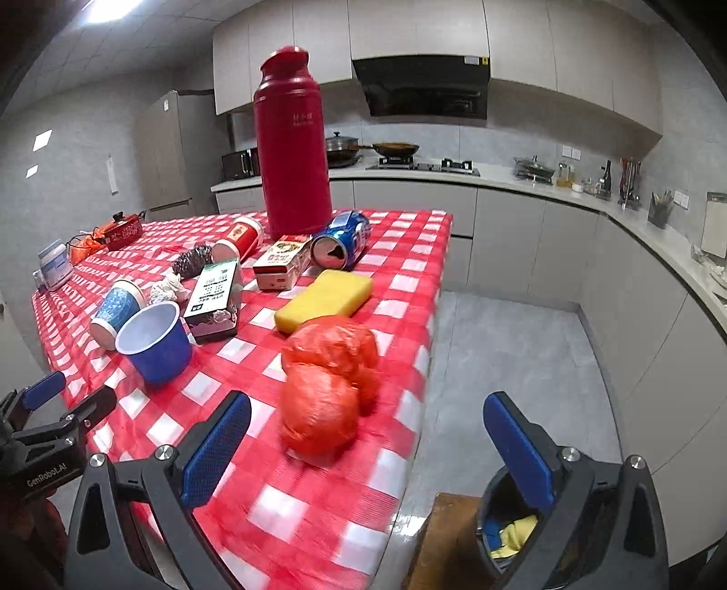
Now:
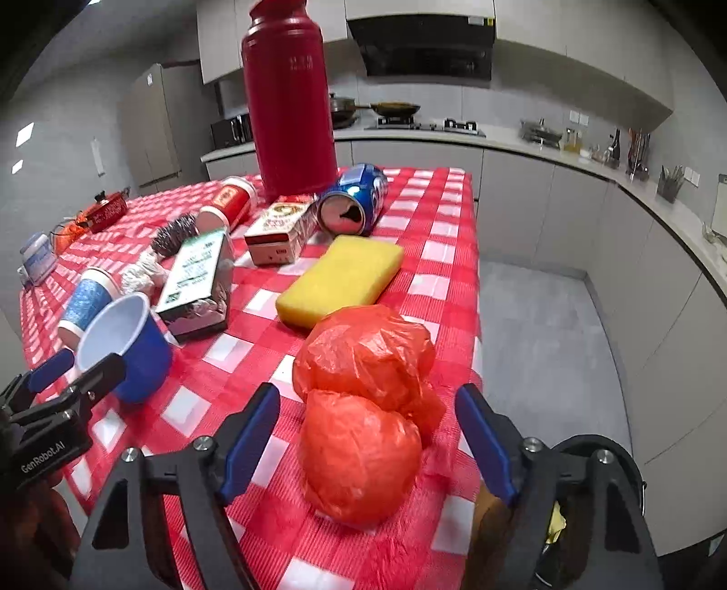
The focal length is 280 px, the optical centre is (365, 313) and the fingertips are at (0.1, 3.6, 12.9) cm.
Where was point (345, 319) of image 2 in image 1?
[316, 321]
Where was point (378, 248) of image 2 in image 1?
[353, 279]
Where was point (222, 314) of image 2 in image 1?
[234, 323]
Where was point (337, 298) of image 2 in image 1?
[317, 313]
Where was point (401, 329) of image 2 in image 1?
[351, 327]
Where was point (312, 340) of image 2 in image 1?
[294, 333]
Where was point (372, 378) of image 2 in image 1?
[329, 355]
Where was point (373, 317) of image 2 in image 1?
[334, 321]
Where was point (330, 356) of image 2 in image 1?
[304, 341]
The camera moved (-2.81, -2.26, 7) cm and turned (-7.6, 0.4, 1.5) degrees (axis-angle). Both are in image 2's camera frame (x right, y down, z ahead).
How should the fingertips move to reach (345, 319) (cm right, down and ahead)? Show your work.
Same point in image 1: (316, 321)
Lens distortion: small
Corrected for the turn = (316, 321) rotated by (7.6, -0.4, -1.5) degrees = (313, 285)
Shift in y = 285 - 319 = -34 px
Pixels from centre = 285 - 313 = -28 px
Depth = (focal length * move down - pixels from centre * move ahead) / shift = (280 * (-2.26) - (-28) * 7) / (-34) = (-632.8 - (-196)) / (-34) = -436.8 / (-34) = 12.8 cm
Right of the camera = (x - centre x) * depth / focal length = (345 - 365) * 12.8 / 280 = -0.9 cm
Down from the camera = (y - centre y) * depth / focal length = (319 - 313) * 12.8 / 280 = 0.3 cm
From the fingertips = (right, down, depth) - fingertips = (-0.9, 0.3, 12.8) - (0.1, 3.6, 12.9) = (-1.0, -3.3, -0.1) cm
Between the fingers? no
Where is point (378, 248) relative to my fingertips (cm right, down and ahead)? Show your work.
Same point in image 1: (353, 279)
Lens distortion: small
Corrected for the turn = (353, 279) rotated by (7.6, -0.4, -1.5) degrees = (349, 241)
Shift in x = 349 - 378 = -29 px
Pixels from centre = 349 - 365 = -16 px
Depth = (focal length * move right - pixels from centre * move ahead) / shift = (280 * (-2.81) - (-16) * 7) / (-29) = (-786.8 - (-112)) / (-29) = -674.8 / (-29) = 23.3 cm
Right of the camera = (x - centre x) * depth / focal length = (378 - 365) * 23.3 / 280 = 1.1 cm
Down from the camera = (y - centre y) * depth / focal length = (248 - 313) * 23.3 / 280 = -5.4 cm
From the fingertips = (right, down, depth) - fingertips = (1.1, -5.4, 23.3) - (0.1, 3.6, 12.9) = (1.0, -9.0, 10.4) cm
Between the fingers? no
